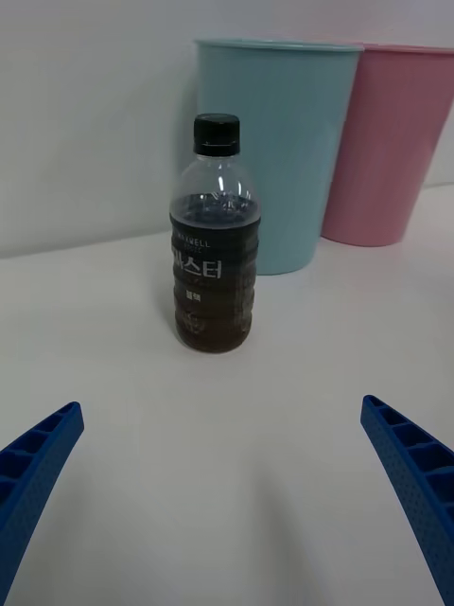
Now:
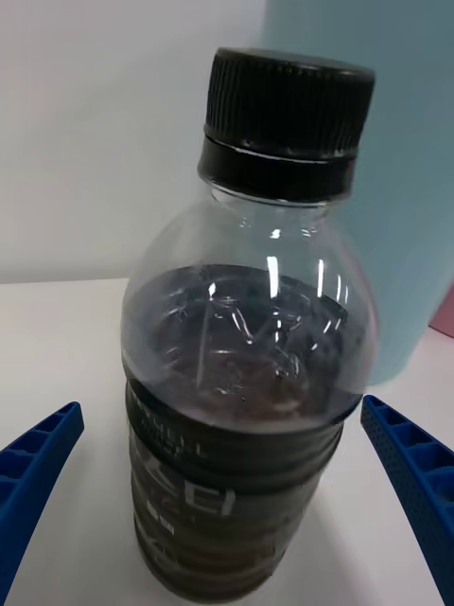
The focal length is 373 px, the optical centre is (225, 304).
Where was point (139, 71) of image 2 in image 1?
[125, 102]
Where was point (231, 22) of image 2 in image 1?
[177, 67]
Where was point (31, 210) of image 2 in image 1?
[64, 199]
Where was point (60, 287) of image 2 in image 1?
[88, 249]
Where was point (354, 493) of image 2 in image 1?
[284, 314]
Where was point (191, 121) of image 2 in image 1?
[160, 128]
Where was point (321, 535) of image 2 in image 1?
[268, 329]
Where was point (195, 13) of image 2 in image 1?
[155, 65]
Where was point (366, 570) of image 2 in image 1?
[290, 336]
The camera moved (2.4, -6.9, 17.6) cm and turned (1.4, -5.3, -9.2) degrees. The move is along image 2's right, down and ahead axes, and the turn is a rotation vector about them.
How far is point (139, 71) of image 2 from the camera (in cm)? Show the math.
Match in image 1: (125, 102)
Lens distortion: small
With the camera's turn undone = (125, 102) rotated by (-1.4, 5.3, 9.2) degrees = (194, 107)
Parallax in x = 194 − 139 = 55 px
Pixels from centre = 194 − 225 = -31 px
Depth = (focal length × move right − pixels from centre × move ahead) ÷ parallax = (373 × 2.4 − (-31) × 17.6) ÷ 55 = (895.2 − (-545.6)) ÷ 55 = 1440.8 ÷ 55 = 26.2 cm
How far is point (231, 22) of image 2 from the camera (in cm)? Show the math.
Match in image 1: (177, 67)
Lens distortion: small
With the camera's turn undone = (177, 67) rotated by (-1.4, 5.3, 9.2) degrees = (249, 78)
Parallax in y = 78 − 22 = 56 px
Pixels from centre = 78 − 304 = -226 px
Depth = (focal length × move down − pixels from centre × move ahead) ÷ parallax = (373 × (-6.9) − (-226) × 17.6) ÷ 56 = (-2573.7 − (-3977.6)) ÷ 56 = 1403.9 ÷ 56 = 25.1 cm
